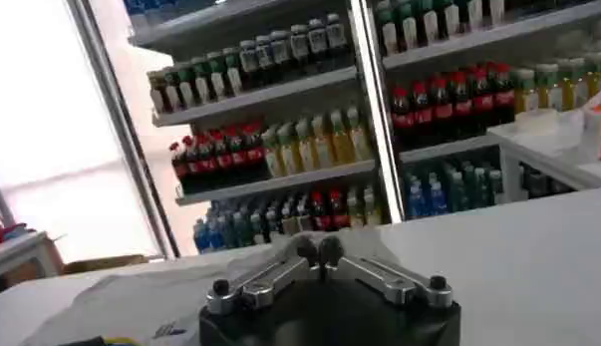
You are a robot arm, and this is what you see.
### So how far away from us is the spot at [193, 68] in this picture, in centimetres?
140 centimetres

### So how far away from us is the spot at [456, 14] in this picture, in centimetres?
115 centimetres

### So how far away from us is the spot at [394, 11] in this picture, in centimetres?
122 centimetres

